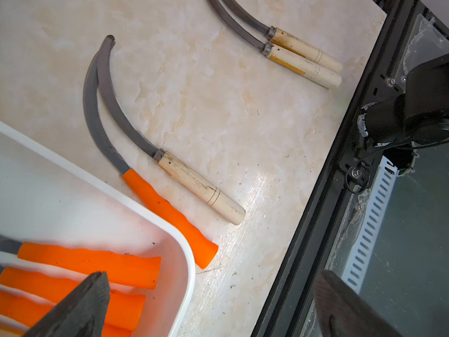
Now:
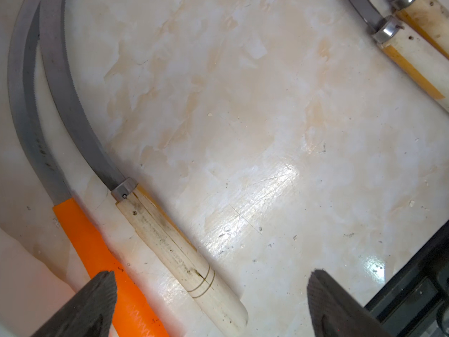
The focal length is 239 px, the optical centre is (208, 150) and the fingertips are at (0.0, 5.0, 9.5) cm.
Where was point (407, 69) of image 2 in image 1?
[284, 64]
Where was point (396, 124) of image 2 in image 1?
[290, 92]
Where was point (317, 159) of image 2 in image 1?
[256, 119]
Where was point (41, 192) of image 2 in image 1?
[113, 169]
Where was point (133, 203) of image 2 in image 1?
[167, 157]
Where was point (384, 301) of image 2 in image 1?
[319, 190]
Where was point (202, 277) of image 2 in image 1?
[214, 190]
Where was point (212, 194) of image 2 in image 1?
[206, 150]
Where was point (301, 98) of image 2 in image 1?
[238, 90]
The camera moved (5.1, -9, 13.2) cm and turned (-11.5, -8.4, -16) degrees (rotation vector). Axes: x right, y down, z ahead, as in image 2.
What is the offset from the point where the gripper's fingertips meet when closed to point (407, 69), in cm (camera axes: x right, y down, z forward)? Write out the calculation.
Same point in image 1: (284, 64)
Lens distortion: small, but non-square pixels can throw off triangulation
Estimated depth: about 19.2 cm
Right of the camera: about 16.0 cm
Down from the camera: about -6.1 cm
From the fingertips = (right, down, depth) - fingertips = (16.0, -6.1, 19.2) - (0.0, 5.0, 9.5) = (16.0, -11.1, 9.7) cm
Between the fingers? no
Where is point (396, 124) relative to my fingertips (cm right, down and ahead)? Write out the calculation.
Same point in image 1: (290, 92)
Lens distortion: small, but non-square pixels can throw off triangulation
Estimated depth: about 20.4 cm
Right of the camera = (x - centre x) * depth / focal length = (396 - 208) * 20.4 / 239 = 16.0 cm
Down from the camera = (y - centre y) * depth / focal length = (124 - 150) * 20.4 / 239 = -2.2 cm
From the fingertips = (right, down, depth) - fingertips = (16.0, -2.2, 20.4) - (0.0, 5.0, 9.5) = (16.0, -7.2, 10.9) cm
Between the fingers? no
